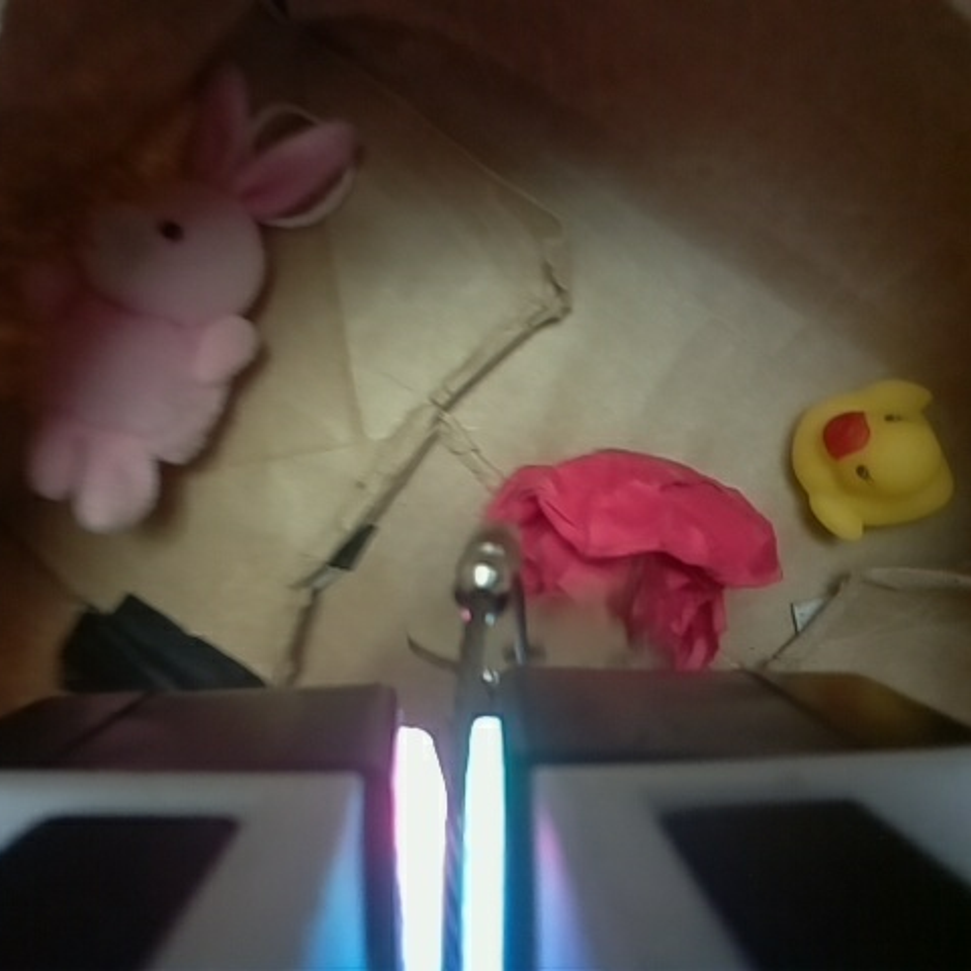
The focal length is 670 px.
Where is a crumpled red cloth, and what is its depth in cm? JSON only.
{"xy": [644, 537], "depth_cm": 11.7}
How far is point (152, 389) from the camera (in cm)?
14.2
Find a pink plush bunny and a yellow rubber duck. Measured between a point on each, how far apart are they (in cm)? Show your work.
Pink plush bunny: at (168, 306), depth ≈ 14.0 cm
Yellow rubber duck: at (872, 458), depth ≈ 12.5 cm
Gap across the image ≈ 14.4 cm
Depth gap = 14.0 − 12.5 = 1.5 cm
Straight-line distance = √(gap across the image² + depth gap²) = √(14.4² + 1.5²) = 14.5 cm
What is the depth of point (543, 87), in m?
0.14
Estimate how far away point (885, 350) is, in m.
0.14
